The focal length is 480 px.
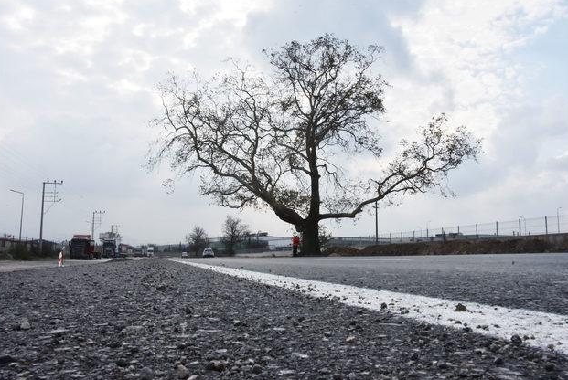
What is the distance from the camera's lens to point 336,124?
2808cm

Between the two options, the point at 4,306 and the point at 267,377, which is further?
the point at 4,306

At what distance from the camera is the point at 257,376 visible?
1.33 m

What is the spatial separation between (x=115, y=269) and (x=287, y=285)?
21.6 ft

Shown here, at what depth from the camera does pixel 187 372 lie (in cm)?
137

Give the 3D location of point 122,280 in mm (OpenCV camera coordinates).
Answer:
(-1871, 1052, 5519)

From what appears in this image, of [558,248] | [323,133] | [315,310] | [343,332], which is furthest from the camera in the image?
[323,133]

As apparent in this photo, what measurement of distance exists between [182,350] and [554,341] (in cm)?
128

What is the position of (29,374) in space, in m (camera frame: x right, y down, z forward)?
(-0.73, 0.53, 1.36)

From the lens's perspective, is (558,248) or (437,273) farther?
(558,248)

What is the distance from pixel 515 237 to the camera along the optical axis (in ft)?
105

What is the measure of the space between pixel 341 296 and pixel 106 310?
1.56 metres

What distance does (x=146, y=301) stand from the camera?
3.15 meters

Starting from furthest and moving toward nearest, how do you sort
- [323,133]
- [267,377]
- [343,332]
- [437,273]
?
1. [323,133]
2. [437,273]
3. [343,332]
4. [267,377]

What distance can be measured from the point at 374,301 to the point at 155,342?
156cm

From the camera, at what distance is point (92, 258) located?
178 feet

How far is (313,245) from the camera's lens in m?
28.2

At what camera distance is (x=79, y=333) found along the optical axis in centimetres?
198

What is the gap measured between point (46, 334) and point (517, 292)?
9.11ft

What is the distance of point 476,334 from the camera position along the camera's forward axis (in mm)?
1789

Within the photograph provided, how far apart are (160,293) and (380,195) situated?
24.3m

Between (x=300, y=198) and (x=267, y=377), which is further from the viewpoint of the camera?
(x=300, y=198)

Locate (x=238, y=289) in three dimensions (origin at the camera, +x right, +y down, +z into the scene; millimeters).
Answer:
(-392, 852, 4096)
